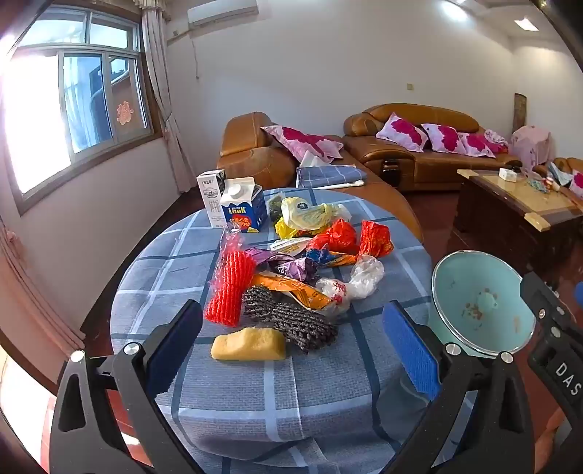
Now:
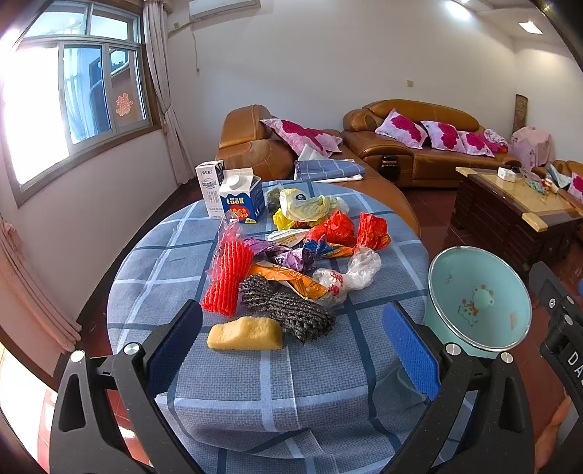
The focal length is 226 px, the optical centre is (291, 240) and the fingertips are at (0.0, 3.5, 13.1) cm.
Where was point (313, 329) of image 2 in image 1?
[316, 339]
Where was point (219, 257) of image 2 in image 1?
[222, 267]
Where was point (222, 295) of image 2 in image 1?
[225, 306]
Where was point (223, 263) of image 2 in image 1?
[225, 273]
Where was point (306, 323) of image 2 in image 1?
[309, 333]
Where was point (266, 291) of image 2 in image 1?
[269, 302]
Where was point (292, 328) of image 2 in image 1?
[295, 339]
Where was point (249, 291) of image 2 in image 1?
[252, 302]
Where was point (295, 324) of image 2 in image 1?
[298, 335]
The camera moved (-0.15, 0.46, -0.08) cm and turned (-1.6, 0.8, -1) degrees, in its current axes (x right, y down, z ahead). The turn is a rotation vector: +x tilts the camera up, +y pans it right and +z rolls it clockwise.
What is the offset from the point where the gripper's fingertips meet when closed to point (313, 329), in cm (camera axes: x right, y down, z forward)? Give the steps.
Match in image 1: (316, 339)
Lens distortion: small
With the camera's turn undone = (316, 339) rotated by (1.6, -0.8, 1) degrees = (311, 332)
Disparity in y = 332 − 329 = 3 px, too small to triangulate
Depth ≈ 20.2 cm
Right of the camera ≈ 2.1 cm
Down from the camera ≈ 8.5 cm
Offset = (right, down, depth) − fingertips = (2.1, 8.5, 20.2) − (0.0, 3.5, 13.1) = (2.1, 5.0, 7.1) cm
Between the fingers? no
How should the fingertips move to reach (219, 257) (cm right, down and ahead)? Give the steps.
Match in image 1: (222, 267)
Lens distortion: small
With the camera's turn undone = (222, 267) rotated by (1.6, -0.8, 1) degrees = (218, 259)
Disparity in y = 259 − 257 = 2 px, too small to triangulate
Depth ≈ 32.8 cm
Right of the camera ≈ -10.9 cm
Down from the camera ≈ 2.6 cm
Offset = (right, down, depth) − fingertips = (-10.9, 2.6, 32.8) − (0.0, 3.5, 13.1) = (-10.9, -0.9, 19.7) cm
Between the fingers? no
